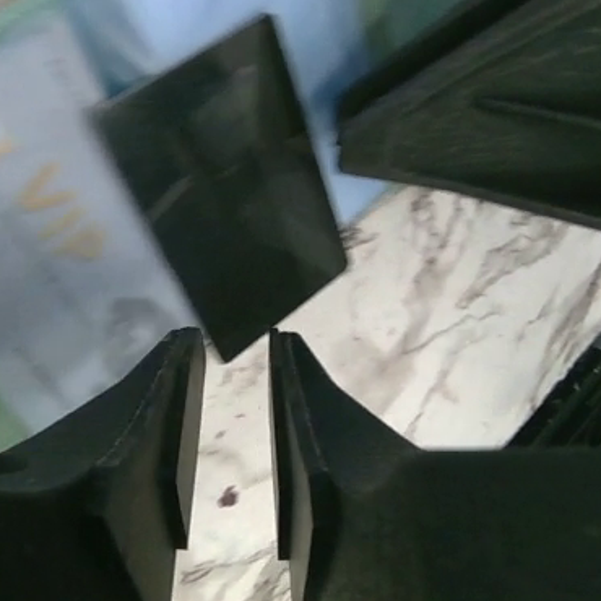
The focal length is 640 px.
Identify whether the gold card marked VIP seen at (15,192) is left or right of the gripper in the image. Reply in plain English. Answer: That's left.
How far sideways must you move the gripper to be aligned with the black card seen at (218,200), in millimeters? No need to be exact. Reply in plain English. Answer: My estimate is 5 mm to the left.
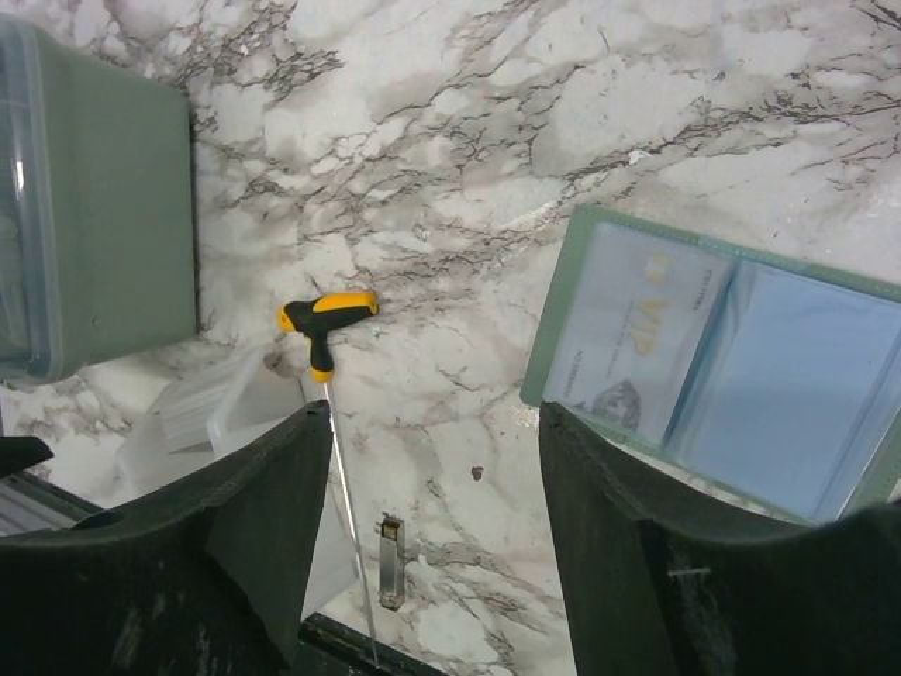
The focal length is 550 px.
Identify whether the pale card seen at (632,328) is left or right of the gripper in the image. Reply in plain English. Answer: That's right.
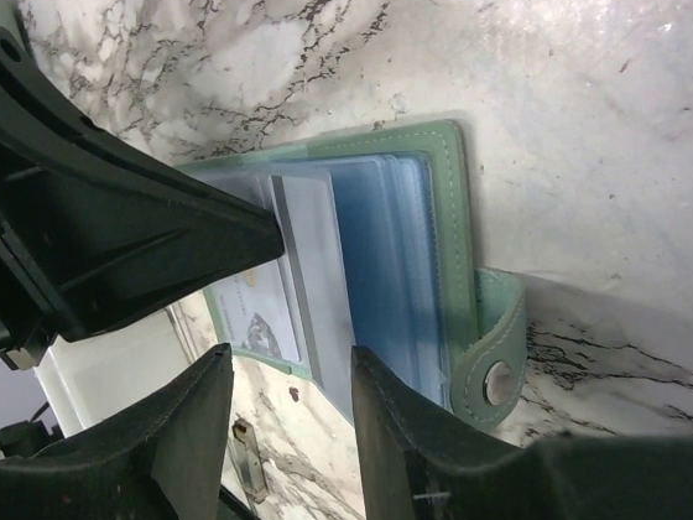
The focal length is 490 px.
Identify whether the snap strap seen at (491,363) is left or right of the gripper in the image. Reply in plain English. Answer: That's right.
